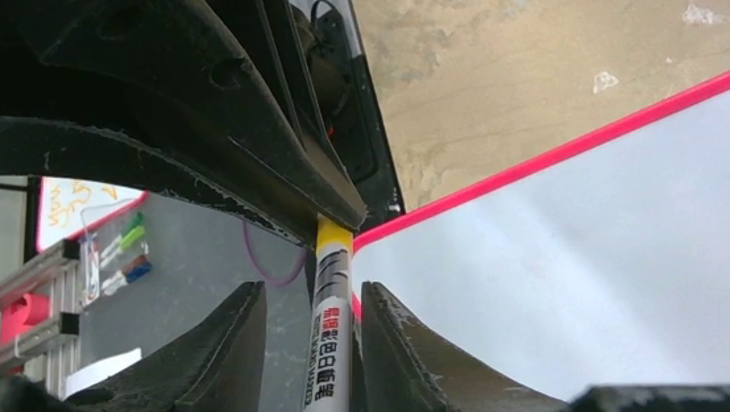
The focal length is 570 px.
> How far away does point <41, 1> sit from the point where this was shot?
The distance from the camera to point <41, 1> is 3.2 in.
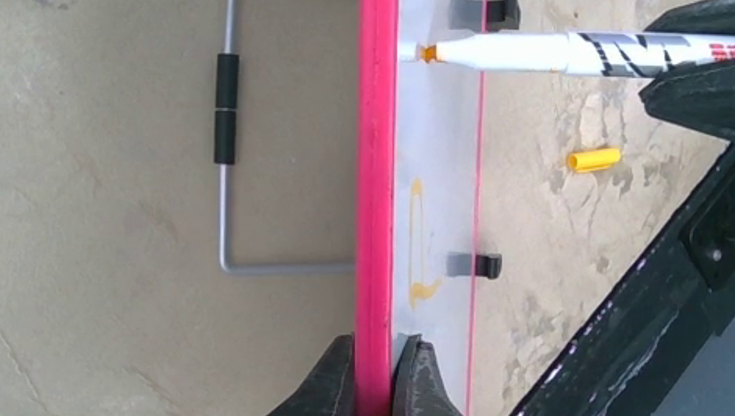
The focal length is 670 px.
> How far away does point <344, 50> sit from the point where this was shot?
The distance from the camera to point <344, 50> is 14.6 in.
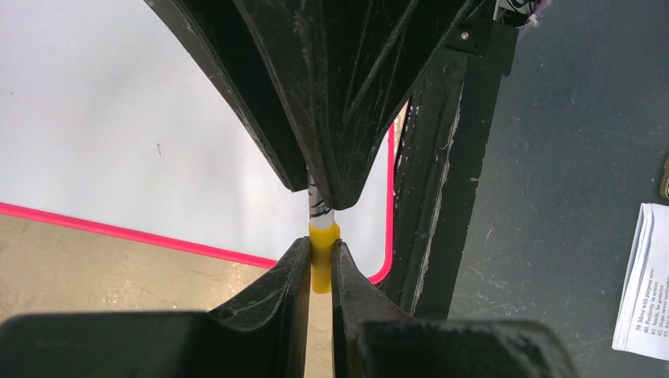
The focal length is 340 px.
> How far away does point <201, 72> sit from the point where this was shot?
The distance from the camera to point <201, 72> is 11.1 in.
